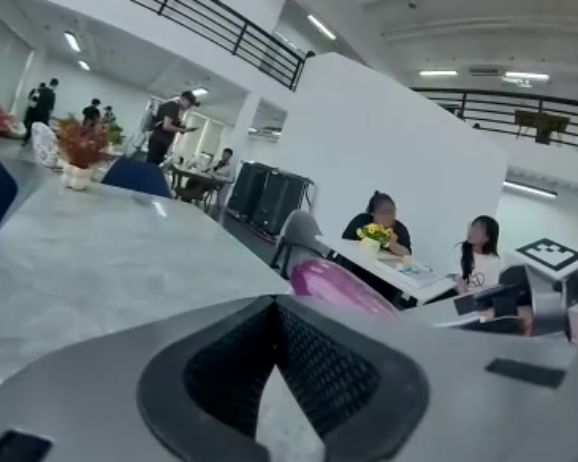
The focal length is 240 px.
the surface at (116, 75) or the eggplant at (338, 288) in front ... the eggplant at (338, 288)
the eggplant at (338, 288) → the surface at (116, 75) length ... 8.1 metres
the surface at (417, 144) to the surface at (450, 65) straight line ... 5.7 metres
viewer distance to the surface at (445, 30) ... 4.3 metres
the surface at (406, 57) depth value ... 6.1 metres
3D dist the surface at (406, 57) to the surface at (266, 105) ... 5.5 metres
